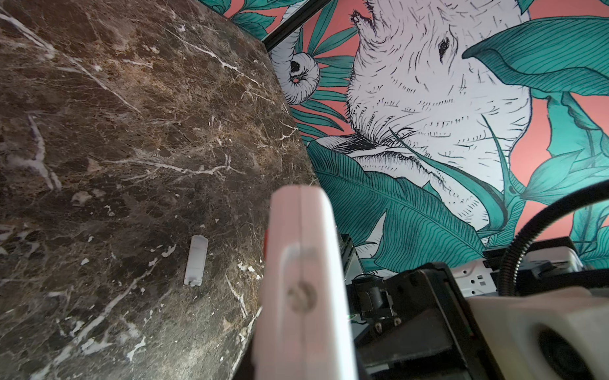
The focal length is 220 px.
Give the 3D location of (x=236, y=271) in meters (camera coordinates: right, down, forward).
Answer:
(-0.109, 0.122, 0.354)

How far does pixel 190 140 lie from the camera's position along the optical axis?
355 millimetres

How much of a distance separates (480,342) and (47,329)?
312mm

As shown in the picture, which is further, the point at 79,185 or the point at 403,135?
the point at 403,135

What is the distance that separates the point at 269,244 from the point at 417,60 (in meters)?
0.771

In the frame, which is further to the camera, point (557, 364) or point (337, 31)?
point (337, 31)

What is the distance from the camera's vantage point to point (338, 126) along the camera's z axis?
0.781 meters

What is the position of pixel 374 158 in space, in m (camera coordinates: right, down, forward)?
(0.236, -0.103, 0.755)

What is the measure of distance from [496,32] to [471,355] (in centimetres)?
76.3

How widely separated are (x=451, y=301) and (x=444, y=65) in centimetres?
69.9

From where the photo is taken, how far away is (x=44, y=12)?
23.5 cm

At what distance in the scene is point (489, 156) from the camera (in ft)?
2.083

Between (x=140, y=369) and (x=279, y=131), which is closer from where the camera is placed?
(x=140, y=369)

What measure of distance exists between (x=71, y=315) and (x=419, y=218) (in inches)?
31.53

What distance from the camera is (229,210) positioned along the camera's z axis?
379 millimetres

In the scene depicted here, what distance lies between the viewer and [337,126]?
2.568 ft

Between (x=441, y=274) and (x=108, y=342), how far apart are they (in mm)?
291

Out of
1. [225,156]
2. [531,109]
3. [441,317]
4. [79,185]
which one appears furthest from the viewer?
[531,109]

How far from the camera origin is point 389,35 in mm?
667

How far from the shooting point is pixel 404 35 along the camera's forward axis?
2.143ft

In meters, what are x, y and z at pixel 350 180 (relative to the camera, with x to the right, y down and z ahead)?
(0.165, -0.033, 0.804)

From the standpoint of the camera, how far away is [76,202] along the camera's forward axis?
213 millimetres

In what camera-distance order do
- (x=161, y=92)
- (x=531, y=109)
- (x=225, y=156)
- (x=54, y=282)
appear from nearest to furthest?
(x=54, y=282), (x=161, y=92), (x=225, y=156), (x=531, y=109)
